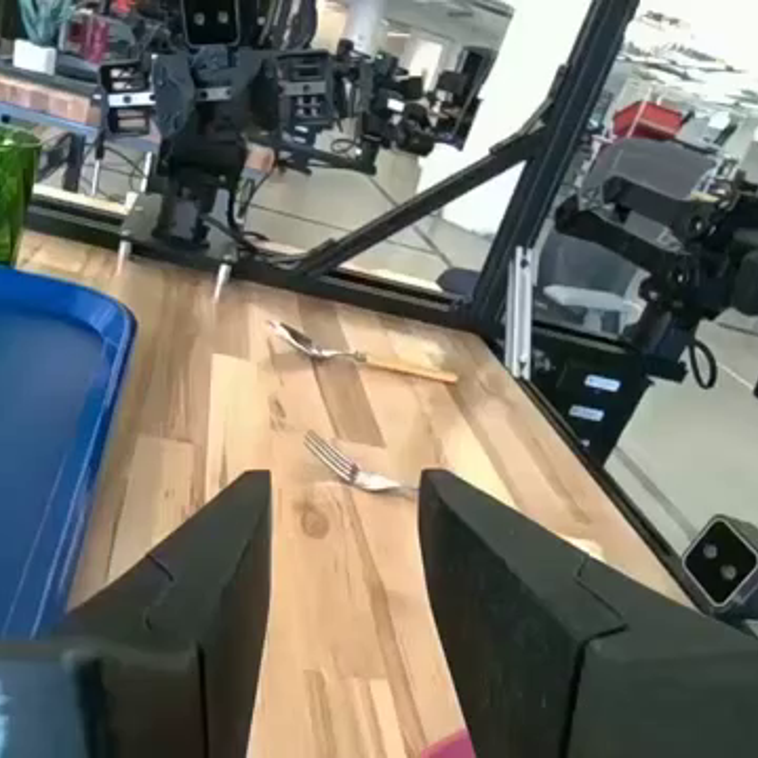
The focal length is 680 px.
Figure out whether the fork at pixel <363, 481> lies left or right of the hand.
Right!

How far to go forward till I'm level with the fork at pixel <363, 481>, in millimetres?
Approx. 308 millimetres.

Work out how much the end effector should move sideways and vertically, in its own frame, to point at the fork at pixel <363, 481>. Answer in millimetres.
Right by 36 millimetres, then down by 159 millimetres.

